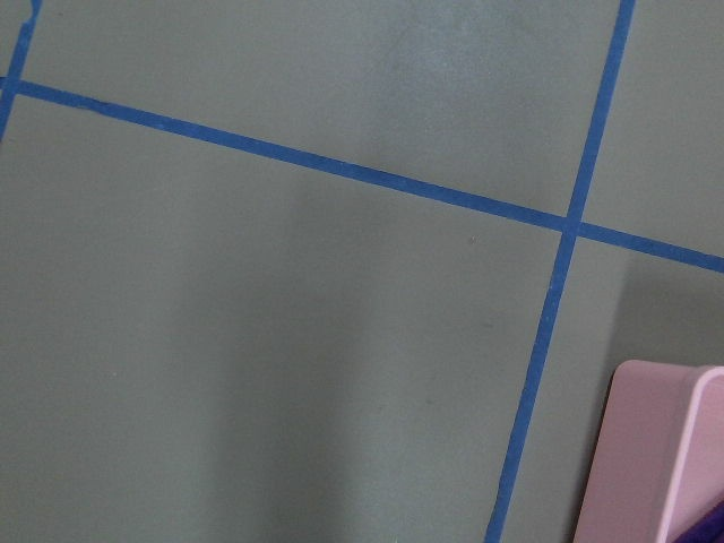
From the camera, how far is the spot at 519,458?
About 35.0 centimeters from the camera.
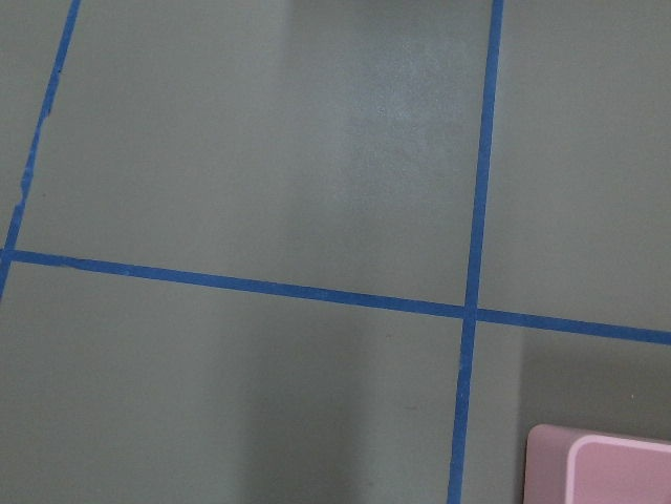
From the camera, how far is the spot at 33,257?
About 42.6 centimeters from the camera.
